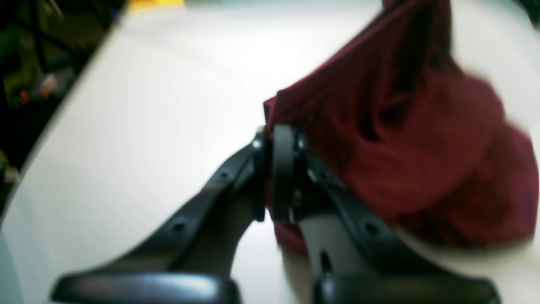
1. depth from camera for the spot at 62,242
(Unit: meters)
0.281 m
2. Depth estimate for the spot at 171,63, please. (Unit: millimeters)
487 mm
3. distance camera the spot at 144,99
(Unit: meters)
0.427 m
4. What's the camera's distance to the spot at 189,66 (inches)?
18.7 in
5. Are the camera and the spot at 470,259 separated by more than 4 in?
yes
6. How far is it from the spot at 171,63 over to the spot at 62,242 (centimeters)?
36.9 cm
